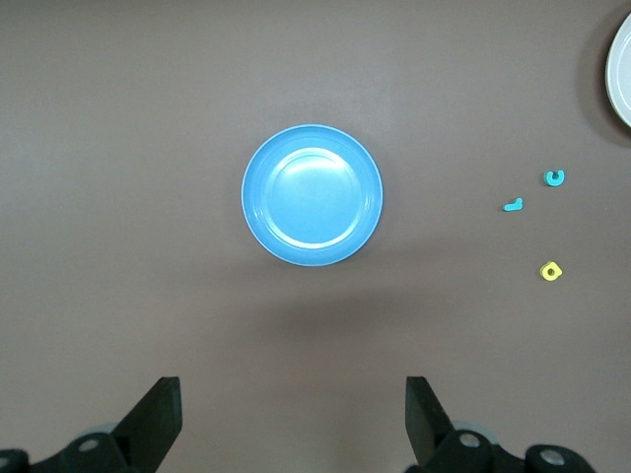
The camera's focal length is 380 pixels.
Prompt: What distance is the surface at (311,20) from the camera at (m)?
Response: 0.518 m

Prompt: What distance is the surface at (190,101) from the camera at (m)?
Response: 0.543 m

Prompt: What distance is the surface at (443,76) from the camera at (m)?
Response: 0.524 m

